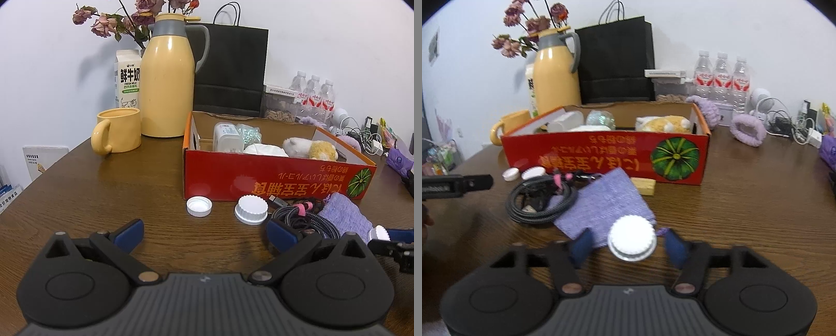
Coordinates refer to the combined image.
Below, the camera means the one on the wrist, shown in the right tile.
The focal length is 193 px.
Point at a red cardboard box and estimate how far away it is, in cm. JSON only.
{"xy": [603, 152], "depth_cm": 24.5}
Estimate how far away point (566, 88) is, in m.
0.469
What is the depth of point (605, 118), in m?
0.381
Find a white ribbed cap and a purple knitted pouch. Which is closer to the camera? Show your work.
White ribbed cap: at (632, 241), depth ~ 15.0 cm
Purple knitted pouch: at (603, 201), depth ~ 20.4 cm
Depths: 15.0 < 20.4
Answer: white ribbed cap
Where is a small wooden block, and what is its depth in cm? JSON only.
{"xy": [644, 186], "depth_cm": 22.9}
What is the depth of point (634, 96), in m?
0.541
